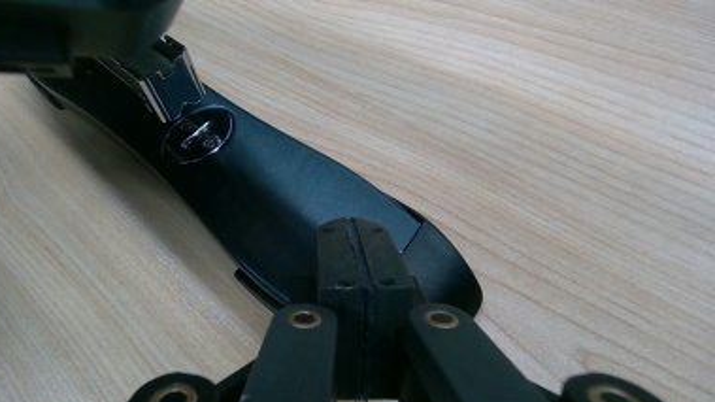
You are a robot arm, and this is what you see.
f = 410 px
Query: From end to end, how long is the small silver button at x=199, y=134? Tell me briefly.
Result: Around 2.6 cm long.
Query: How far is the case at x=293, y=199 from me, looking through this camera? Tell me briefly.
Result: I'd say 13.1 cm.
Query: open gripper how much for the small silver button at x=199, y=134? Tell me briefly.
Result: Just about 1.6 cm.
